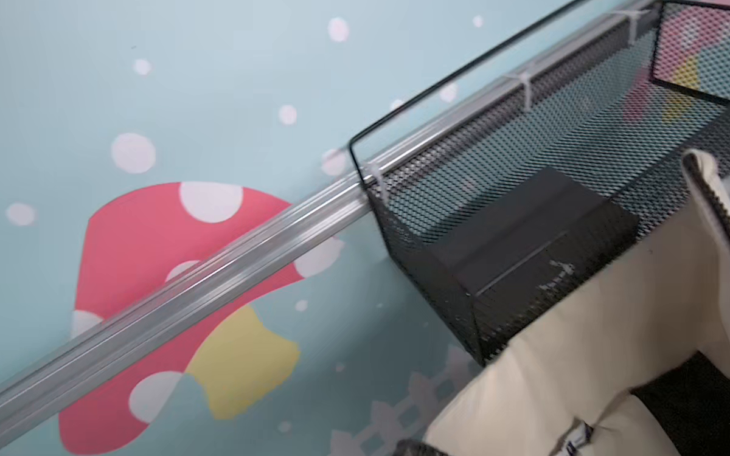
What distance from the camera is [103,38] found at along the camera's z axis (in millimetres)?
293

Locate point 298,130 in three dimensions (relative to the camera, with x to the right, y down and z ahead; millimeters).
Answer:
(-55, -76, 362)

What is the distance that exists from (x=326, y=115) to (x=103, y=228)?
0.635ft

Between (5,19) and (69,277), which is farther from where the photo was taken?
(69,277)

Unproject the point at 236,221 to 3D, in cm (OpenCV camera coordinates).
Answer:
(-10.9, -0.4, 36.4)

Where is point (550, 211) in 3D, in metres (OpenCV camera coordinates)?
(0.156, -0.012, 0.332)

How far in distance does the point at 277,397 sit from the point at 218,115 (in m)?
0.279

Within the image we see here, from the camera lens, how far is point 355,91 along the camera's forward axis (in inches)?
14.63

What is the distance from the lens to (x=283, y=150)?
14.24 inches

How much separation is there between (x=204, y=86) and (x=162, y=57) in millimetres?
30

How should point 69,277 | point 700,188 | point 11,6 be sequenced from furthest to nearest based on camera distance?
point 69,277
point 11,6
point 700,188

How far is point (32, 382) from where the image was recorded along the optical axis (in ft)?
0.996

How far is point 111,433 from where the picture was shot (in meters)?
0.377

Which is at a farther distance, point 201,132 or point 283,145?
point 283,145

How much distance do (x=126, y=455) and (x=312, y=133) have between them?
0.335 meters

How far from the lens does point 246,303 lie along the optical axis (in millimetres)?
393

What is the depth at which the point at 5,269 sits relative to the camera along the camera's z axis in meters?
0.307

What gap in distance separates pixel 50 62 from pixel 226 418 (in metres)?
0.322

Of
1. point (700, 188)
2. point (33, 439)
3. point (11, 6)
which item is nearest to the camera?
point (700, 188)

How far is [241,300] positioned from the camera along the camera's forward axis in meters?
0.390

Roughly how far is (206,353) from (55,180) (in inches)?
7.06

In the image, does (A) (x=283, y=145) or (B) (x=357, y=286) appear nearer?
(A) (x=283, y=145)

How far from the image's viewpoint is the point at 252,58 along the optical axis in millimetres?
331
